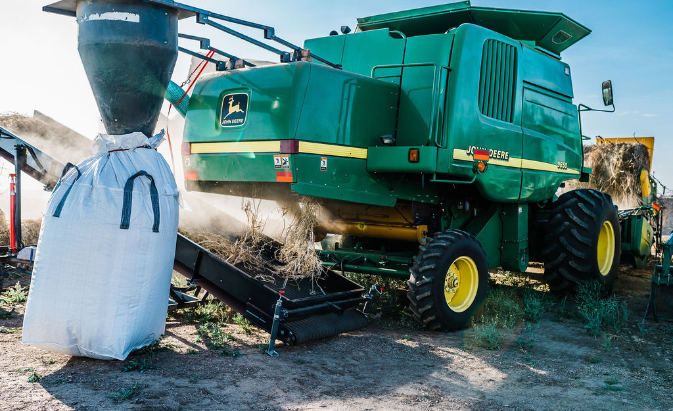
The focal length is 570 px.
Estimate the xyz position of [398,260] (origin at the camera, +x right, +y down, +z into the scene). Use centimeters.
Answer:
(61, 55, 562)

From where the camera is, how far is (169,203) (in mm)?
4121

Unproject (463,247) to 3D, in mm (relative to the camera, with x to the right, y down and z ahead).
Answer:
(1202, 398, 5379)

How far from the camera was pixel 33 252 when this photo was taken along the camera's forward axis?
17.3 ft

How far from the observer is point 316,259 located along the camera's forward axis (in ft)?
16.9

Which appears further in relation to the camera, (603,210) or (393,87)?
(603,210)

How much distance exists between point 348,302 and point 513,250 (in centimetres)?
242

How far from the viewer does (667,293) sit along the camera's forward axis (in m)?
5.85

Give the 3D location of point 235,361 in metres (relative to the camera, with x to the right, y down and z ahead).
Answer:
(-0.73, 1.13, 4.13)

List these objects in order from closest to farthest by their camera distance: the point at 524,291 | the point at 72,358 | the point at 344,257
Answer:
the point at 72,358 → the point at 344,257 → the point at 524,291

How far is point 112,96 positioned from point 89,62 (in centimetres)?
30

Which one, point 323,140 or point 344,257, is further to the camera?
point 344,257

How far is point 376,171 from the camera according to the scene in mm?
5219

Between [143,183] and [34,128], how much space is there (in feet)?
13.6

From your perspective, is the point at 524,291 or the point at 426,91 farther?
the point at 524,291

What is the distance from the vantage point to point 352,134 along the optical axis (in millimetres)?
5070

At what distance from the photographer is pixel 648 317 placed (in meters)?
5.95

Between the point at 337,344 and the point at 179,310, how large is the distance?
5.68 ft

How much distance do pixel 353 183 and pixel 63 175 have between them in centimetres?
234

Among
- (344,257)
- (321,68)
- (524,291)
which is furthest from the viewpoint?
(524,291)

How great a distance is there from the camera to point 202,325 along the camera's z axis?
5.04 metres

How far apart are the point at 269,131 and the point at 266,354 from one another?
1803 mm

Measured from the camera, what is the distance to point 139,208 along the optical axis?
12.7ft
